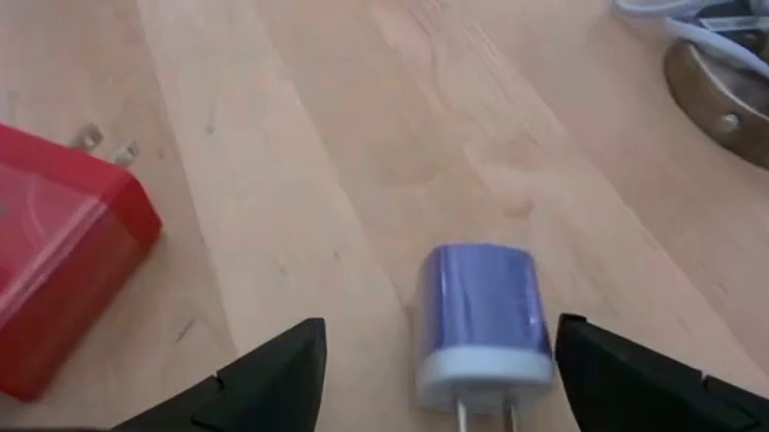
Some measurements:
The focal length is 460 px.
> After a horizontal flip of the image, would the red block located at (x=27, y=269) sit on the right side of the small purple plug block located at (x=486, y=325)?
yes
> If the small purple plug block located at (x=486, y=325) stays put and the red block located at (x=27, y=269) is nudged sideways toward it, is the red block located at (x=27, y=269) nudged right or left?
right
